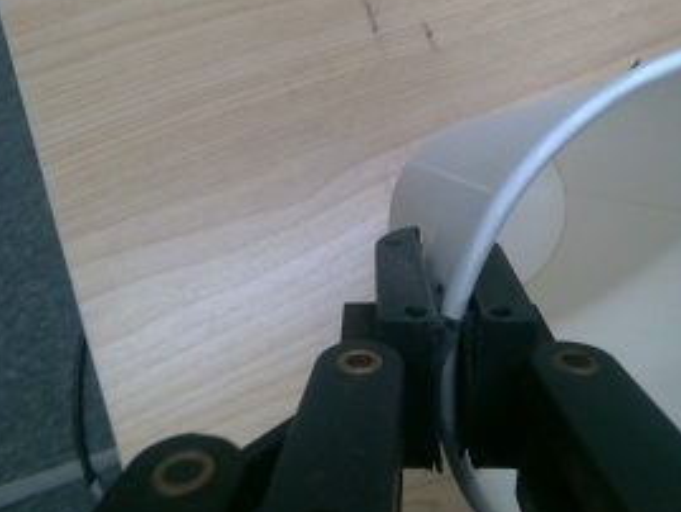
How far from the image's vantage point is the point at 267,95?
231mm

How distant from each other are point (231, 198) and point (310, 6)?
0.093 meters

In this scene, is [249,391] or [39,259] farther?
[39,259]

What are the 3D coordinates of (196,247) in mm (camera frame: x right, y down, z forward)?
(-56, -4, 220)

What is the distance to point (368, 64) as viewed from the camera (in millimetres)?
232

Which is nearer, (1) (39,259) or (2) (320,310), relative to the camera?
(2) (320,310)

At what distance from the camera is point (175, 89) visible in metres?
0.234

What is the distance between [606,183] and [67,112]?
21.4 centimetres

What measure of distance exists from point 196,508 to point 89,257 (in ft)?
0.619

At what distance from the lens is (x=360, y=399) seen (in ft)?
0.216

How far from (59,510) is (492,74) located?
0.891 metres

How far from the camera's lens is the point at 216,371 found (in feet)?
0.689

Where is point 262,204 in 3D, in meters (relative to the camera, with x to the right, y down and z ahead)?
(-0.031, -0.021, 0.222)

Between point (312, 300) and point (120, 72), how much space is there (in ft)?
0.422

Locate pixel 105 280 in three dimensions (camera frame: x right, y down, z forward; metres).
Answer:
(-0.091, 0.009, 0.219)

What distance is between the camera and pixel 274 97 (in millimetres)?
231

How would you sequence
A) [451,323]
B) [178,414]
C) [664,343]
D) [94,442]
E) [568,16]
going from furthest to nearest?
[94,442] > [568,16] > [178,414] > [664,343] > [451,323]

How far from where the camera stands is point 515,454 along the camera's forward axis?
8.1 centimetres

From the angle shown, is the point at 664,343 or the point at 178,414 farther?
the point at 178,414

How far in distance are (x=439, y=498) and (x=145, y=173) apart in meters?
0.169

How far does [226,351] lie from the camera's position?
0.693 feet

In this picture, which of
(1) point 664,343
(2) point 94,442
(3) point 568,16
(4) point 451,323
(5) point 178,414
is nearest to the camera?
(4) point 451,323

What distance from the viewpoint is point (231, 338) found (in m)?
0.212
